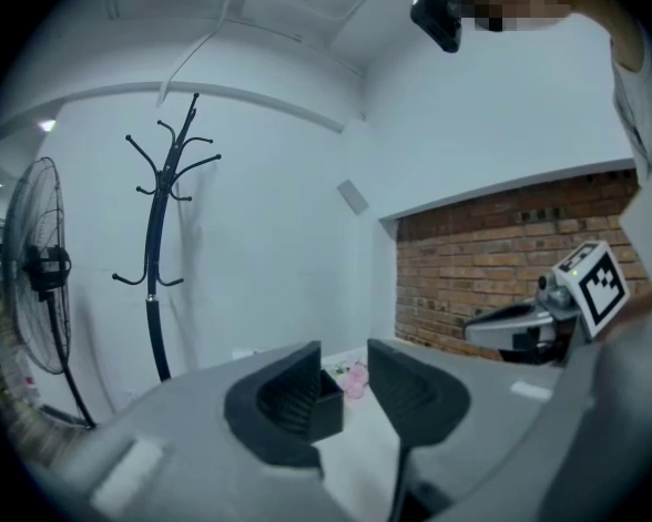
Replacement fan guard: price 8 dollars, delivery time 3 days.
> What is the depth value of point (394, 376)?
approximately 0.066 m
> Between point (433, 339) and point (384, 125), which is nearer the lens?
point (433, 339)
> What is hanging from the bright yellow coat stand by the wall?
The coat stand is black, not yellow, and nothing hangs on it.
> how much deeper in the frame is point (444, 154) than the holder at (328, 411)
approximately 0.333 m
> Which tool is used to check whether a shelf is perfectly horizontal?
A spirit level
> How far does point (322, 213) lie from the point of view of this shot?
approximately 0.973 m
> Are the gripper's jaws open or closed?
Open
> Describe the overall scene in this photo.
A wide-angle view shows a room with pale walls and a section of exposed brick on the right. A coat stand and a large fan stand on the left, while the gripper's two jaws fill the lower middle. On the right is a device bearing a cube with a black-and-white marker, and part of a person shows at the upper right.
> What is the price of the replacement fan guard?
8 dollars
